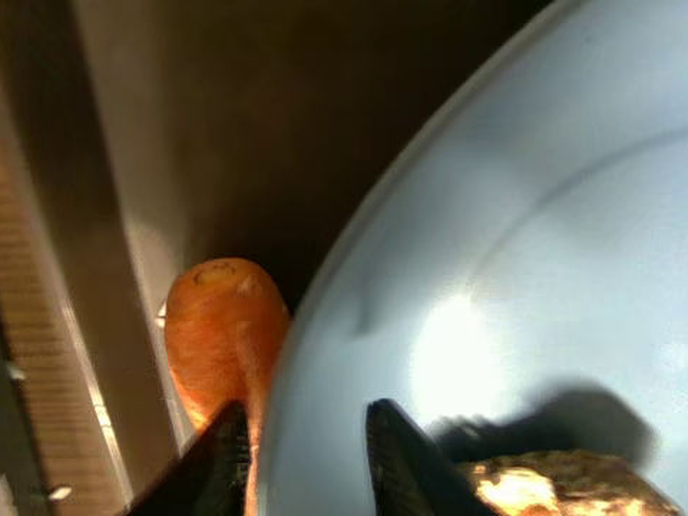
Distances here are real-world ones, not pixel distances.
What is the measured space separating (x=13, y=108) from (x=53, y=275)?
0.130 ft

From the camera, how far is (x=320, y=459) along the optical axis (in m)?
0.104

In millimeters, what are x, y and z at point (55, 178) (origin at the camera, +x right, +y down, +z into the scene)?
(-64, -18, 99)

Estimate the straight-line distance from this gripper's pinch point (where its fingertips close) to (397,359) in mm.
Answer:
33

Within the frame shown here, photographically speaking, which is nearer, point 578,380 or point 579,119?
point 579,119

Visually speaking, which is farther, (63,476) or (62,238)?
(63,476)

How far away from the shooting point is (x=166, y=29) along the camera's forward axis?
89 mm

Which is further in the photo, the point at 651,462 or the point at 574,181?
the point at 651,462

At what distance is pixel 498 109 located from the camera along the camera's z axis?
0.306ft

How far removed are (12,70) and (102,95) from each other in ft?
0.060

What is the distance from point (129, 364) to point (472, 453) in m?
0.098

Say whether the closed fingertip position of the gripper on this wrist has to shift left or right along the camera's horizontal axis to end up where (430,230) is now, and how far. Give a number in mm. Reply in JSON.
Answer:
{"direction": "right", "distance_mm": 27}

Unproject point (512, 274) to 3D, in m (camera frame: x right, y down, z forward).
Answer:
(0.039, 0.004, 0.112)

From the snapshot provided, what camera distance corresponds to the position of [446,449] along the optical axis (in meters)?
0.132

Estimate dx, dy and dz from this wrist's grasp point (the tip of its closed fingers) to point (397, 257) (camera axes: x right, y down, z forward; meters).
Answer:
(0.020, -0.034, 0.008)

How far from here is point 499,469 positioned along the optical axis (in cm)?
12.3

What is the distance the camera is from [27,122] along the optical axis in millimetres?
94

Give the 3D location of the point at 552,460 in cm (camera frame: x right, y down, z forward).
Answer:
(5.3, 5.2, 12.3)

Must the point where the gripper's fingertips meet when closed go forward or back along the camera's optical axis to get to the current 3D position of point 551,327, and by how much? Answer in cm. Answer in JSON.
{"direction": "forward", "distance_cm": 2.3}

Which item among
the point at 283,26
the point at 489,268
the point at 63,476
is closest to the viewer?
the point at 283,26

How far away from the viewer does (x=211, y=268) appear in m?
0.096

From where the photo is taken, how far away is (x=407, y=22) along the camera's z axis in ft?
0.300

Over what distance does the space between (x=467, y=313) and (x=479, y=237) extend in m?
0.020

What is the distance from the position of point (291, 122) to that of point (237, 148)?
0.043 ft

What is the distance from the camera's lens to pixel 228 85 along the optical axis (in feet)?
0.309

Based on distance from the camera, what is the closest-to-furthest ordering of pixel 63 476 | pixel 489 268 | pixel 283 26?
pixel 283 26, pixel 489 268, pixel 63 476

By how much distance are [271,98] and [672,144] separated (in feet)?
0.275
